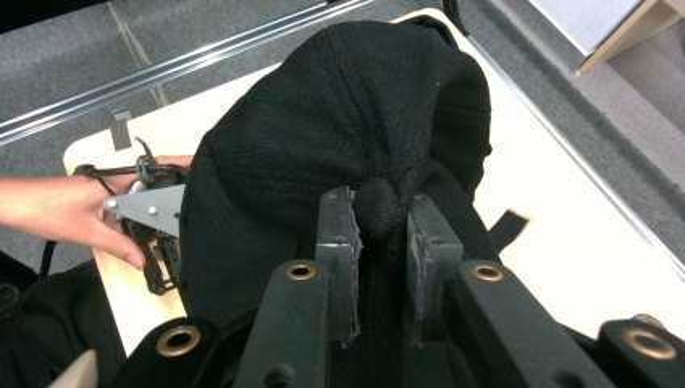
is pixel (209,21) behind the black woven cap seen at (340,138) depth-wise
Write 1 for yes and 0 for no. 1
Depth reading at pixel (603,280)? About 42.3 centimeters.
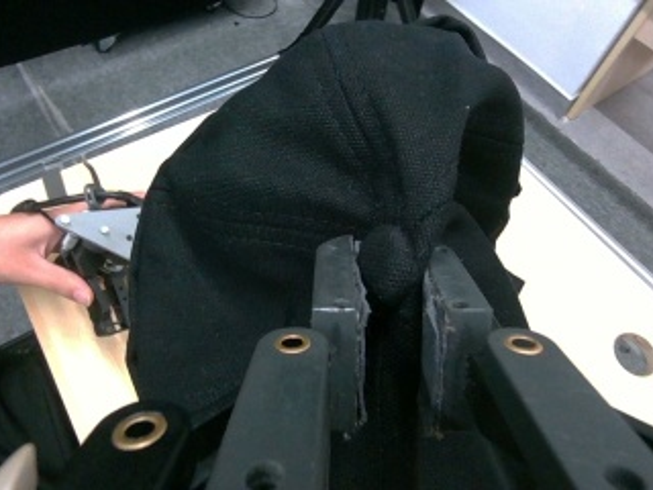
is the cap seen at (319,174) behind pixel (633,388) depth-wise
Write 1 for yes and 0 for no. 0
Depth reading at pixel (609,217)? About 130.6 centimeters.
